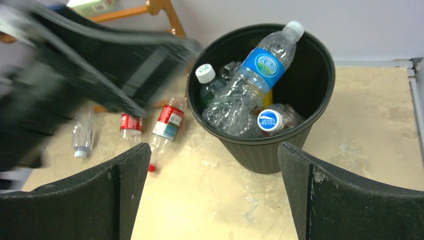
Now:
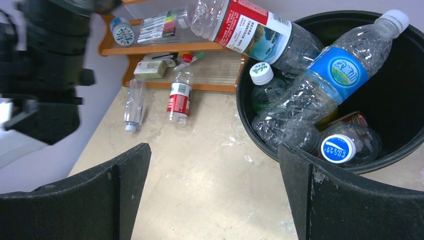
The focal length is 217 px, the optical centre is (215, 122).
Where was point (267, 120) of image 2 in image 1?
[214, 109]
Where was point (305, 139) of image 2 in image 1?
[248, 124]
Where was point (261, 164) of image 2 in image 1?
[217, 165]
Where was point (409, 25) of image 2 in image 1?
[305, 31]
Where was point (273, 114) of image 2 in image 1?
[218, 103]
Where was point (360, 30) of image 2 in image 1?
[273, 35]
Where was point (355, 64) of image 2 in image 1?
[274, 58]
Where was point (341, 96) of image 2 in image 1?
[268, 84]
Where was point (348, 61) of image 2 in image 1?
[268, 57]
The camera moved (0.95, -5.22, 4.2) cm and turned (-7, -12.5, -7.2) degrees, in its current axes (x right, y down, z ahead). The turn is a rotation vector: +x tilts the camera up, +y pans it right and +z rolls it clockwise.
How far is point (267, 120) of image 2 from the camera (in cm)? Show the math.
Match in image 1: (214, 109)
Lens distortion: small
Corrected for the turn = (214, 109) rotated by (7, 12.5, 7.2) degrees = (266, 84)
Parallax in y = 84 - 120 = -36 px
Pixels from centre = 84 - 122 = -38 px
Depth = (focal length * move down - pixels from centre * move ahead) / parallax = (217 * (-5.22) - (-38) * 4.2) / (-36) = (-1132.74 - (-159.6)) / (-36) = -973.14 / (-36) = 27.0 cm
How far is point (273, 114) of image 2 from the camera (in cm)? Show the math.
Match in image 1: (218, 103)
Lens distortion: small
Corrected for the turn = (218, 103) rotated by (7, 12.5, 7.2) degrees = (271, 79)
Parallax in y = 79 - 114 = -35 px
Pixels from centre = 79 - 122 = -43 px
Depth = (focal length * move down - pixels from centre * move ahead) / parallax = (217 * (-5.22) - (-43) * 4.2) / (-35) = (-1132.74 - (-180.6)) / (-35) = -952.14 / (-35) = 27.2 cm
